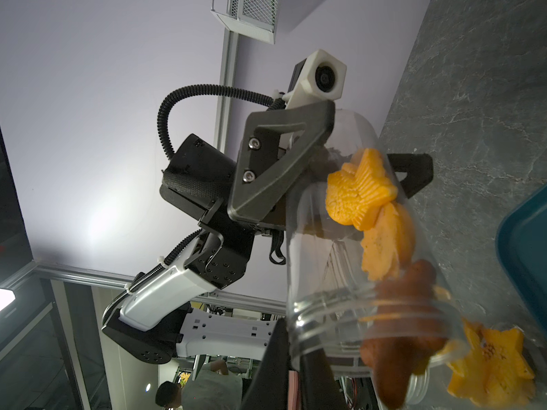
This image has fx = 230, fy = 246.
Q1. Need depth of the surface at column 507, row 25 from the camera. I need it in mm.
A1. About 240 mm.

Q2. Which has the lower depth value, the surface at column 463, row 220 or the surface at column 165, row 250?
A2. The surface at column 463, row 220.

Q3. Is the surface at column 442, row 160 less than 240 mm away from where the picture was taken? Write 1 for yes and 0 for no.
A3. 0

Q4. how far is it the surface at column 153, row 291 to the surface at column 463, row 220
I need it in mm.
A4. About 376 mm.

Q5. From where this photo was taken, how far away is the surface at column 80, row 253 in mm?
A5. About 762 mm.

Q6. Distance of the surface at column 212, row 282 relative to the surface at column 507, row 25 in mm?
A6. About 431 mm.

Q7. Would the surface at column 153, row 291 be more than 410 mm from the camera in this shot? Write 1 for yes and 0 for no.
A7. 0

